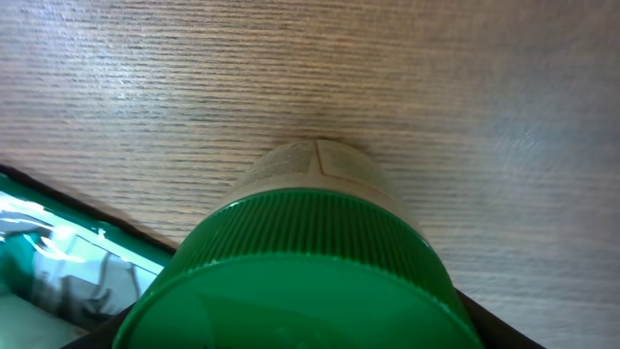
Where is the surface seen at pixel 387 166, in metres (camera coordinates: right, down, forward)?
(0.032, -0.003, 0.127)

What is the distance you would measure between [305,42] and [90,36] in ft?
0.262

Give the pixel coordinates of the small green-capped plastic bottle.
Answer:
(292, 281)

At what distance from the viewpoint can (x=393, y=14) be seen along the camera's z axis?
11.2cm

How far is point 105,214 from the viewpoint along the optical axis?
0.442ft

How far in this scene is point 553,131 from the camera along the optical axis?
0.404 ft

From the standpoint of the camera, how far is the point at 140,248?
133mm

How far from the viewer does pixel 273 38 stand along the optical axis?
0.377 feet

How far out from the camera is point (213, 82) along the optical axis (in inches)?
4.71

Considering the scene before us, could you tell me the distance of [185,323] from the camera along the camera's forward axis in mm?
55

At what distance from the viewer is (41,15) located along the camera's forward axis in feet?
0.374

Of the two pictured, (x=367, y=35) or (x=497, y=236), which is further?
(x=497, y=236)

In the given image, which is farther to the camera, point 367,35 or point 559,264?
point 559,264

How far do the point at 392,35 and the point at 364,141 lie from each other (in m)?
0.040

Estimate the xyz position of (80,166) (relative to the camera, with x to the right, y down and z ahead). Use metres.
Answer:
(-0.094, -0.003, 0.129)

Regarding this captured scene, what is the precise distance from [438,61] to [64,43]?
0.459ft

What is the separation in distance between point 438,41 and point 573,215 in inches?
3.74
